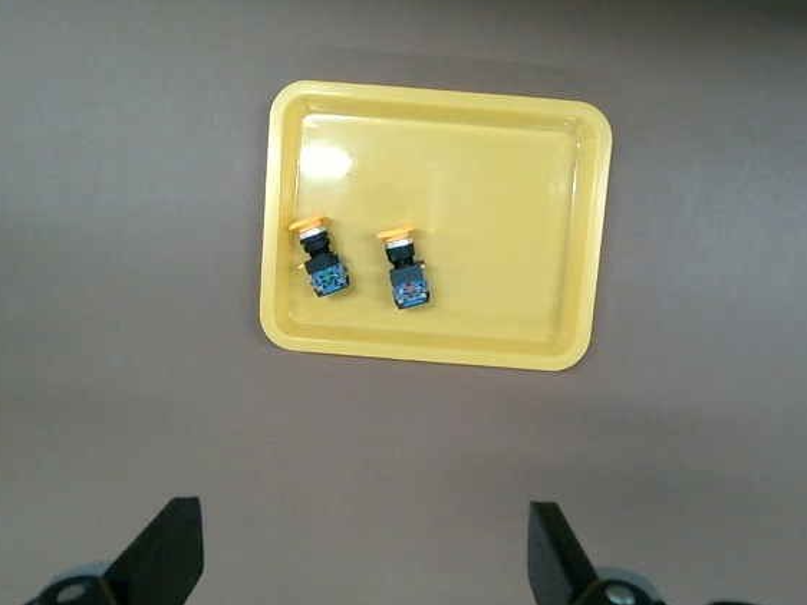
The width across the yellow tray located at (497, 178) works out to 33.3 centimeters.
